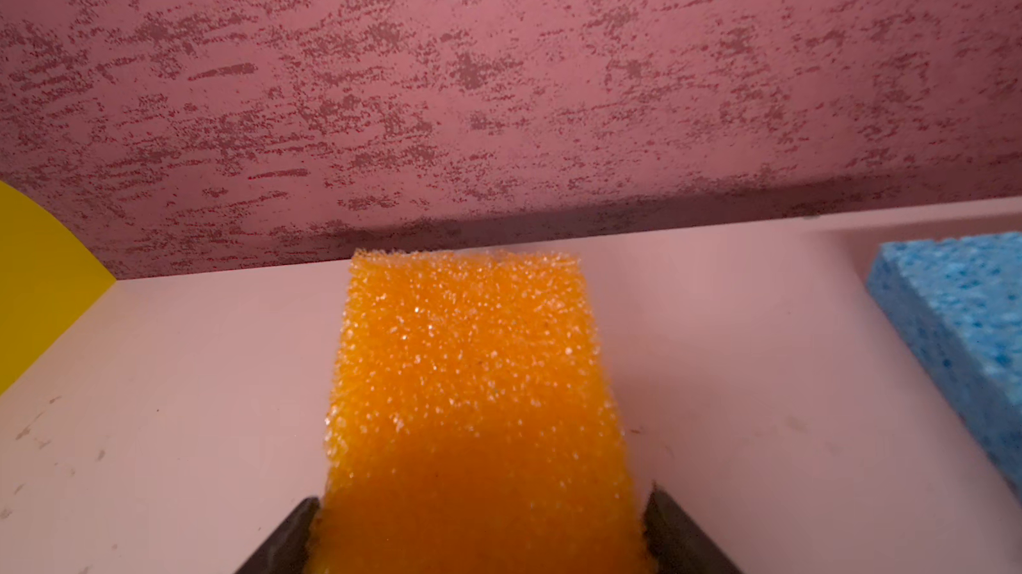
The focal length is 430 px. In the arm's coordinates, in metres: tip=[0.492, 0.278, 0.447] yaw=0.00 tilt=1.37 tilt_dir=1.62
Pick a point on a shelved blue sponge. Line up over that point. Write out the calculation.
Shelved blue sponge: at (986, 302)
Where the gripper would land: (502, 569)
Gap right in the image ≈ 0.135 m
Gap up in the image ≈ 0.043 m
Image right, in the arm's axes = (cos(yaw), sin(yaw)) = (cos(0.00), sin(0.00)) = (1.000, 0.000)
Image up, in the arm's axes = (-sin(yaw), cos(yaw)) = (0.000, 1.000)
Move = gap right · image right + gap up · image up = 0.135 · (1.000, 0.000) + 0.043 · (0.000, 1.000) = (0.135, 0.043) m
New position = tip + move = (0.492, 0.278) + (0.135, 0.043) = (0.627, 0.321) m
Distance to move = √(0.135² + 0.043²) = 0.142 m
Already lined up (within 0.02 m)? 0.142 ≥ 0.02, so no
